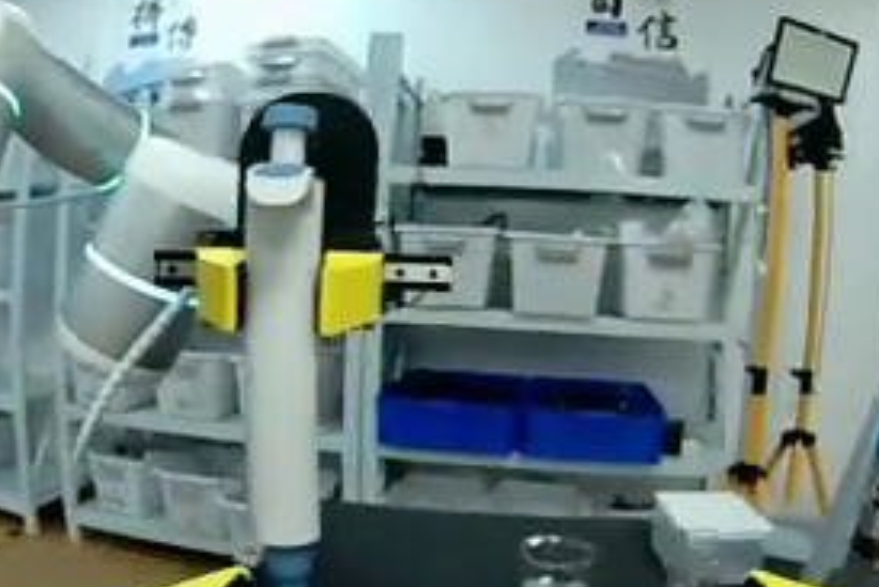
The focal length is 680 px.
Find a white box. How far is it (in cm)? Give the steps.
Position in the image: (556, 267)
Edges: (513, 272), (602, 277)
Size in the image = √((602 − 513)² + (277 − 272)²) = 89 px
Physical size ≈ 25.3 cm
Distance from the camera = focal length × physical size / size in the image = 680 × 25.3 / 89 = 193.3 cm
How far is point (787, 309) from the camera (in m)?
2.408
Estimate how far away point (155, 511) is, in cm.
223.4
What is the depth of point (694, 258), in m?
1.864
